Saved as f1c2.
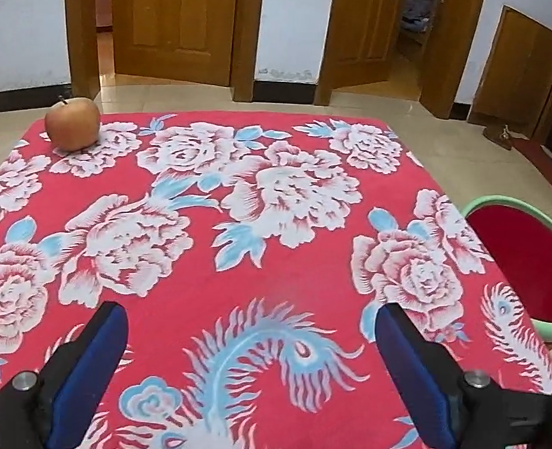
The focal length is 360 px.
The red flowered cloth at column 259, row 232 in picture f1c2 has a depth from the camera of 32cm.
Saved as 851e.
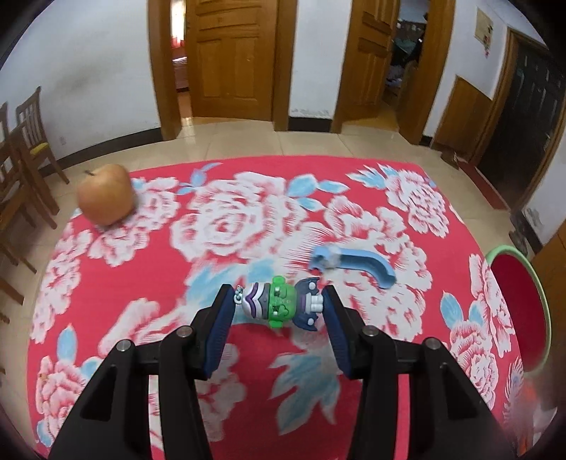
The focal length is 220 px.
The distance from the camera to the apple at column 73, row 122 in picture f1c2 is 35cm.
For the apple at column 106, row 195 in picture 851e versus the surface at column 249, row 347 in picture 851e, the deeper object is the apple at column 106, row 195 in picture 851e.
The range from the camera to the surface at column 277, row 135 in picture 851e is 150cm.
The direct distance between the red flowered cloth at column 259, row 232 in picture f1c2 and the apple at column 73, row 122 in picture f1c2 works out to 25cm.
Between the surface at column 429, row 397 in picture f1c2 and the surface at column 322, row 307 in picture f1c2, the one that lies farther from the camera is the surface at column 322, row 307 in picture f1c2.
